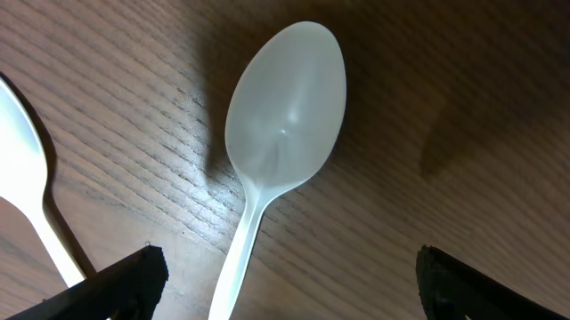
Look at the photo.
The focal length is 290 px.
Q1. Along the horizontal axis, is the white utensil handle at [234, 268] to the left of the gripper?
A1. yes

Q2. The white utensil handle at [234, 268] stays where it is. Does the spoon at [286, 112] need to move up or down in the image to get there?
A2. down

